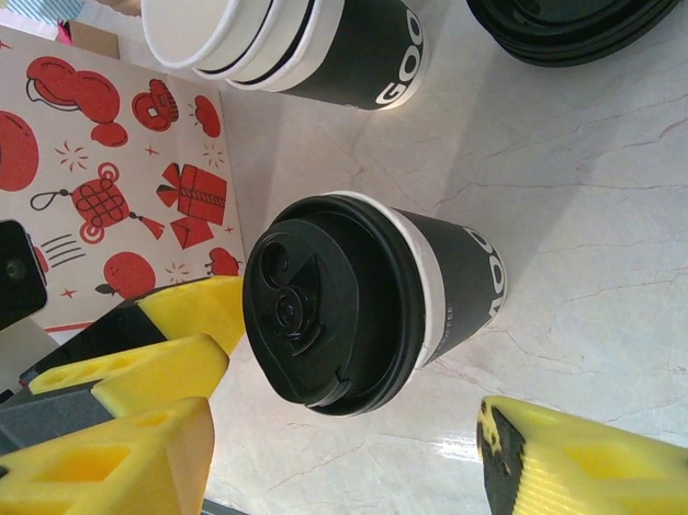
Question: What's the distance from my viewpoint to the surface at 64,260, in millimeters? Number only.
Answer: 290

Question: What's the distance from my viewpoint to the red-printed paper seen at 90,168, in millimeters? Number only.
Answer: 315

Question: What's the distance from my viewpoint to the surface at 577,130, in millimeters? Number only.
Answer: 215

Question: What's the distance from my viewpoint to the surface at 440,370, in millimeters? Number only.
Answer: 271

